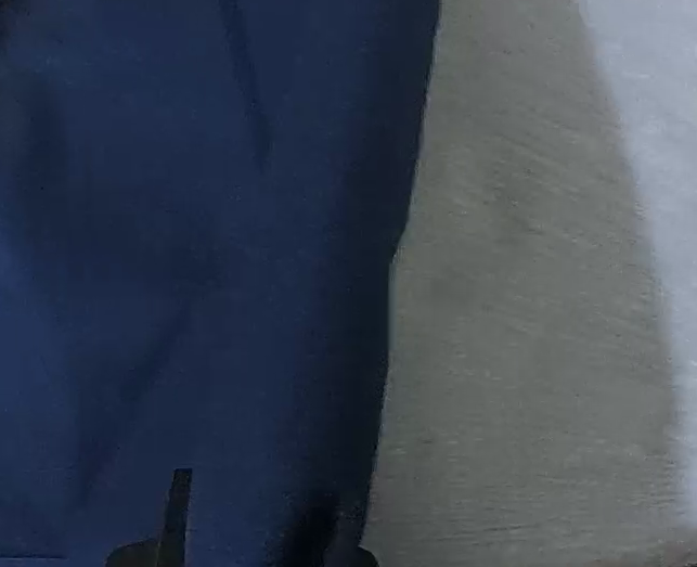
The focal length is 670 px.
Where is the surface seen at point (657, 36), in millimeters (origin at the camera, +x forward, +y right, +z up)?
(116, 62, 48)

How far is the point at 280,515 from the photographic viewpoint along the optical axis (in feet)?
0.303

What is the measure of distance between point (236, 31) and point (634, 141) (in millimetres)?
116

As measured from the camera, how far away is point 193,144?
0.169 metres

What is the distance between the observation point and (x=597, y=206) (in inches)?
4.36

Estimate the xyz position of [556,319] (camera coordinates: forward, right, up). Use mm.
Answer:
(108, 35, -6)

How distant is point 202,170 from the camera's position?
16.4 centimetres

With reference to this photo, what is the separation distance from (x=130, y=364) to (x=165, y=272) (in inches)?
0.94

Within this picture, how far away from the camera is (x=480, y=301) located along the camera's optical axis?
116mm

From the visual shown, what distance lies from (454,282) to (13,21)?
24.3cm

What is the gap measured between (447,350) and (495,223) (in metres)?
0.024

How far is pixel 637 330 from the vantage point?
101 mm

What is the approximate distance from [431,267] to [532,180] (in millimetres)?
25

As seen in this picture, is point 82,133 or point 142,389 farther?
point 82,133

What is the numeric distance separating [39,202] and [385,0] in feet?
0.397

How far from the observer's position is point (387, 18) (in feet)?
0.429

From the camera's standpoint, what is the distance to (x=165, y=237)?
0.161 m

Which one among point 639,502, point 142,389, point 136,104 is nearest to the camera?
point 639,502

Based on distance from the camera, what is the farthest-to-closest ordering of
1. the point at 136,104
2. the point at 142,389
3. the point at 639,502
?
the point at 136,104
the point at 142,389
the point at 639,502

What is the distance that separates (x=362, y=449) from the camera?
0.104 metres

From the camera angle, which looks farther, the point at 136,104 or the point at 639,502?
the point at 136,104

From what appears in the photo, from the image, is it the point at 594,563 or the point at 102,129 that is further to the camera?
the point at 102,129

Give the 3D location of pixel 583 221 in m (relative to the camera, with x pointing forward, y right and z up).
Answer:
(0.111, 0.041, 0.011)
